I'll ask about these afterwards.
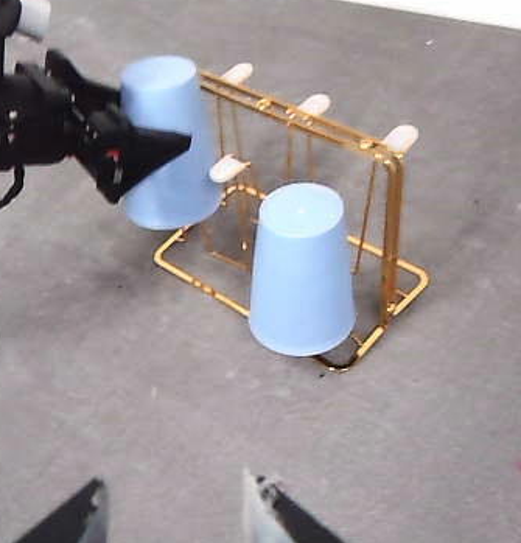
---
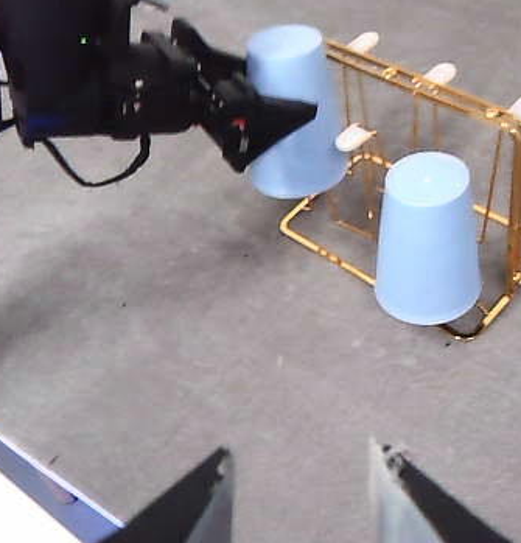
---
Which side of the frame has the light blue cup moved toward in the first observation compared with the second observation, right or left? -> Left
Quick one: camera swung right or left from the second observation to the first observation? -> Right
